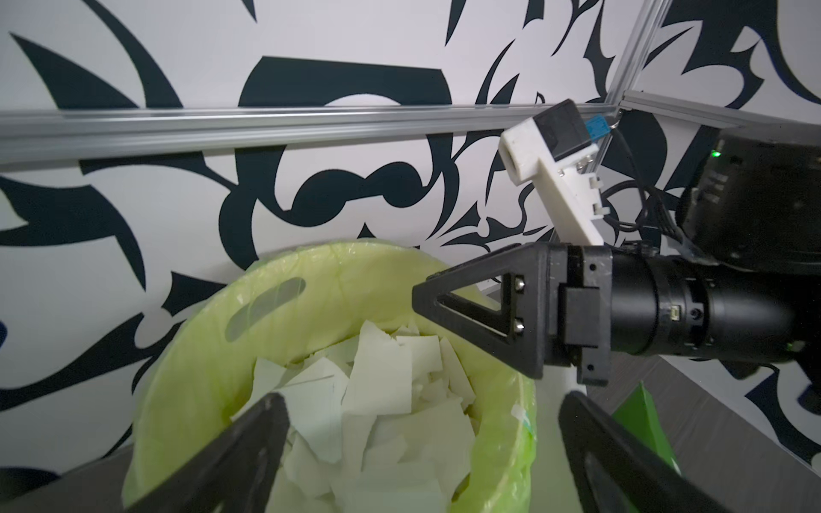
Operator: how far till the fingertips are even with the white scrap near (460, 385)
Report lengths in cm.
Robot: around 15.3 cm
Operator: Need to know: does aligning with the white scrap near (460, 385) require a leftward move of the jaws? Yes or no?
Robot: no
